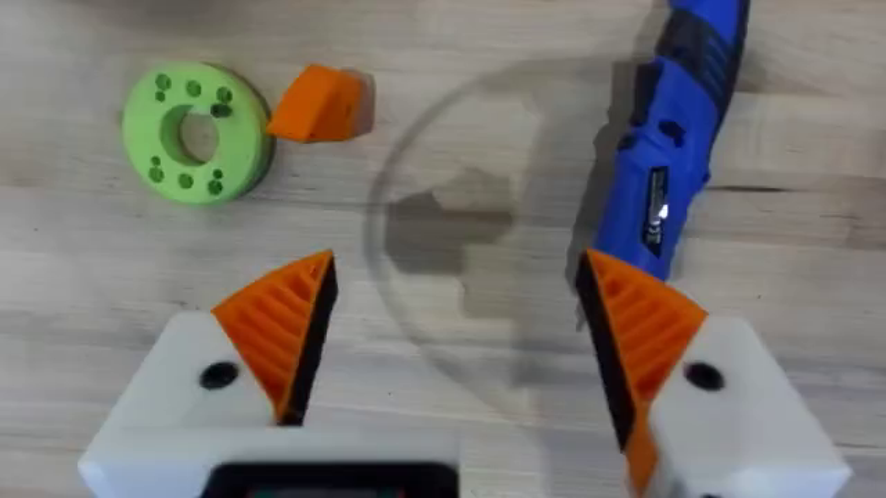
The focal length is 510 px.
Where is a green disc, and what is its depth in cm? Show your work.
Position in the image: (186, 89)
Opposite edges: (196, 64), (196, 202)
Size in the image = 202 - 64 = 138 px
Physical size ≈ 8.5 cm
Depth = focal length × physical size / size in the image = 510 × 8.5 / 138 = 31.4 cm
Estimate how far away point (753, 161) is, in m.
0.32
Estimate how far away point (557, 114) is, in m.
0.32
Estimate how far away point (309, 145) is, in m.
0.33
